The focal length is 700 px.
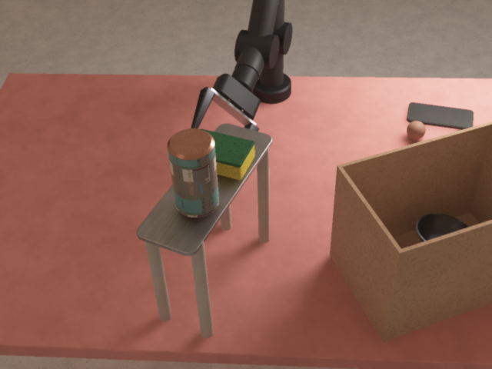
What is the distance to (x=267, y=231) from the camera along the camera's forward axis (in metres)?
1.29

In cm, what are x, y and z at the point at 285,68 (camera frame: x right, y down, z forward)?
(17.2, -50.7, 306.0)

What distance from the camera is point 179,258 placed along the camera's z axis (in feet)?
4.21

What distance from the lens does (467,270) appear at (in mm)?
1090

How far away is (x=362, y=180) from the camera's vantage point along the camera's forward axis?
116.5 centimetres

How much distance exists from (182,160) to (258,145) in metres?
0.23

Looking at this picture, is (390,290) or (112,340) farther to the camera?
(112,340)

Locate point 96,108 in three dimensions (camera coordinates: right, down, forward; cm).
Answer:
(-34.4, -17.4, 161.9)

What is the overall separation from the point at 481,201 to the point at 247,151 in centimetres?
48.6

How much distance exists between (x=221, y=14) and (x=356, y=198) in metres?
2.48

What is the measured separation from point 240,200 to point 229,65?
5.855 ft

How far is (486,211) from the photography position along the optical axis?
4.238 feet

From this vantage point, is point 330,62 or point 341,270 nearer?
point 341,270

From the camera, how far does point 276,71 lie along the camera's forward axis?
5.154ft

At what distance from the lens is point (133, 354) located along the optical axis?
1.15m

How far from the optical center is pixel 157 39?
3257mm

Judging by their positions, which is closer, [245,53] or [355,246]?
[355,246]
